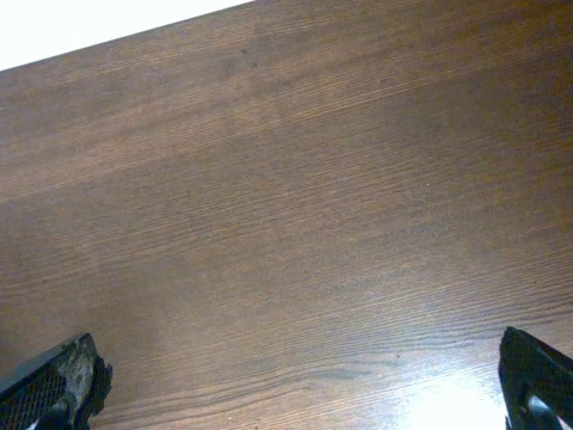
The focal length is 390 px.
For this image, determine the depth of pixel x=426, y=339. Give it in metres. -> 0.39 metres or so.
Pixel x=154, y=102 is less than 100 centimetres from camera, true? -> yes
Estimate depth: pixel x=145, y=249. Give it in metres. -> 0.41 metres or so.
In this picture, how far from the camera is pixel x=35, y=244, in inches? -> 16 inches or so.
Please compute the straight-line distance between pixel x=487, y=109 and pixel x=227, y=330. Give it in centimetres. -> It comes to 36 centimetres.
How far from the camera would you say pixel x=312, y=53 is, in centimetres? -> 43 centimetres or so.
